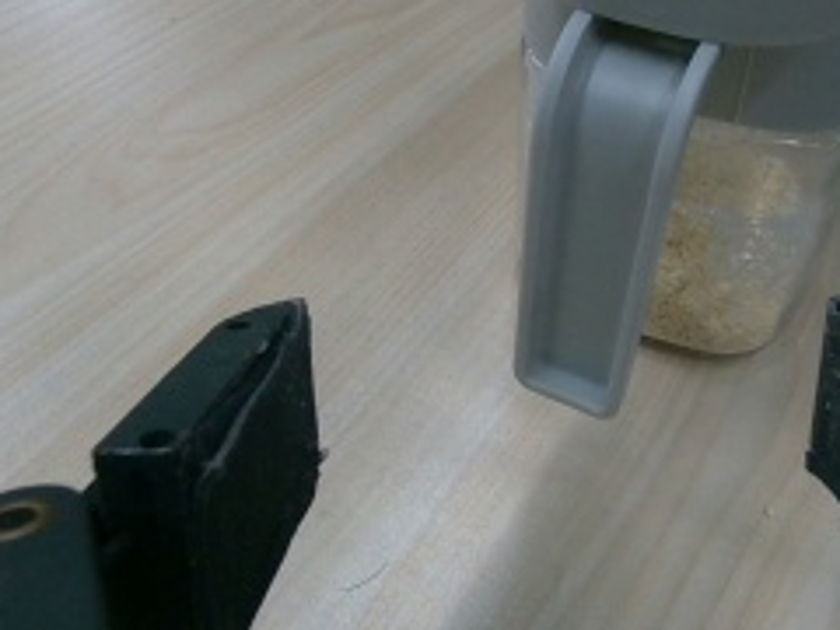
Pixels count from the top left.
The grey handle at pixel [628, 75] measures 21 millimeters across.
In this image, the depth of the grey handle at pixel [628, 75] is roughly 111 millimeters.
